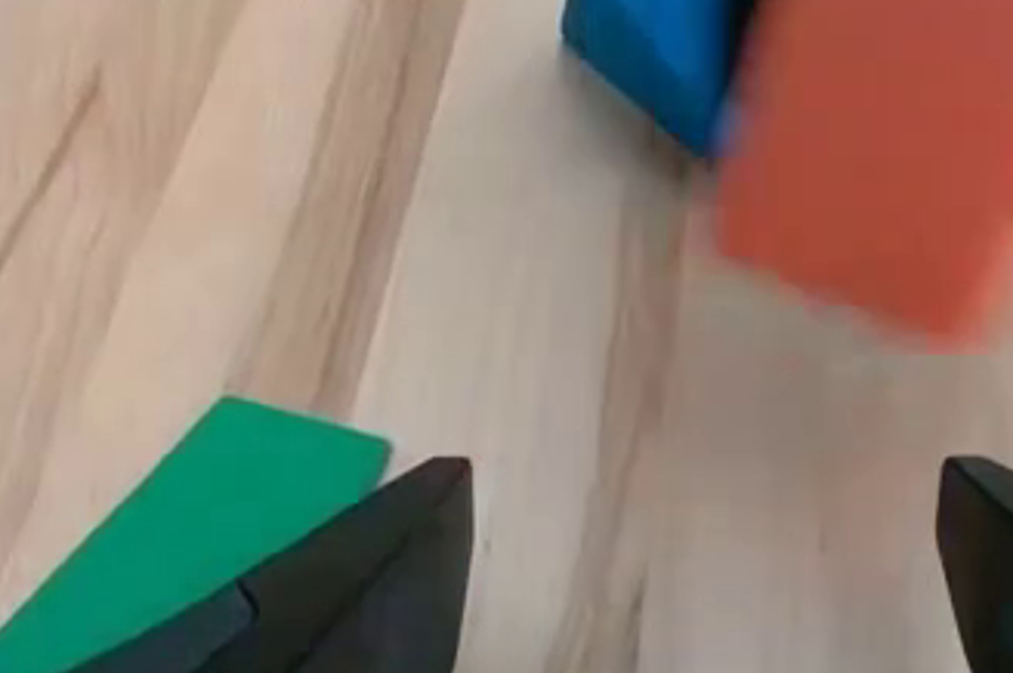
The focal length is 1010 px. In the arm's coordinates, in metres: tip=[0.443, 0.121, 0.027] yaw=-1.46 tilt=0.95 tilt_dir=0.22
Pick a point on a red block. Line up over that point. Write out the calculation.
Red block: at (958, 41)
Going straight down, the gripper lands at: (723, 578)
Error right in the picture ≈ 0.024 m
Error up in the picture ≈ 0.018 m
Picture right, in the arm's axes = (cos(yaw), sin(yaw)) = (cos(-1.46), sin(-1.46)) = (0.111, -0.994)
Picture up, in the arm's axes = (-sin(yaw), cos(yaw)) = (0.994, 0.111)
Move = error right × picture right + error up × picture up = 0.024 × (0.111, -0.994) + 0.018 × (0.994, 0.111) = (0.021, -0.022) m
Goal = tip + move = (0.443, 0.121) + (0.021, -0.022) = (0.464, 0.099) m
Distance to move = √(0.021² + (-0.022)²) = 0.030 m
Lined up before the move (within 0.02 m)? 0.030 ≥ 0.02, so no
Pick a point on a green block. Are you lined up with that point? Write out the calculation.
Green block: at (174, 547)
Going straight down, the gripper lands at: (723, 578)
Error right in the picture ≈ -0.071 m
Error up in the picture ≈ 0.003 m
Picture right, in the arm's axes = (cos(yaw), sin(yaw)) = (cos(-1.46), sin(-1.46)) = (0.111, -0.994)
Picture up, in the arm's axes = (-sin(yaw), cos(yaw)) = (0.994, 0.111)
Move = error right × picture right + error up × picture up = -0.071 × (0.111, -0.994) + 0.003 × (0.994, 0.111) = (-0.005, 0.071) m
Goal = tip + move = (0.443, 0.121) + (-0.005, 0.071) = (0.438, 0.192) m
Distance to move = √((-0.005)² + 0.071²) = 0.071 m
Lined up (within 0.02 m)? 0.071 ≥ 0.02, so no
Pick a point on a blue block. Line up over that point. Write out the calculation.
Blue block: at (653, 13)
Going straight down, the gripper lands at: (723, 578)
Error right in the picture ≈ -0.005 m
Error up in the picture ≈ 0.081 m
Picture right, in the arm's axes = (cos(yaw), sin(yaw)) = (cos(-1.46), sin(-1.46)) = (0.111, -0.994)
Picture up, in the arm's axes = (-sin(yaw), cos(yaw)) = (0.994, 0.111)
Move = error right × picture right + error up × picture up = -0.005 × (0.111, -0.994) + 0.081 × (0.994, 0.111) = (0.080, 0.014) m
Goal = tip + move = (0.443, 0.121) + (0.080, 0.014) = (0.523, 0.135) m
Distance to move = √(0.080² + 0.014²) = 0.081 m
Lined up before the move (within 0.02 m)? 0.081 ≥ 0.02, so no
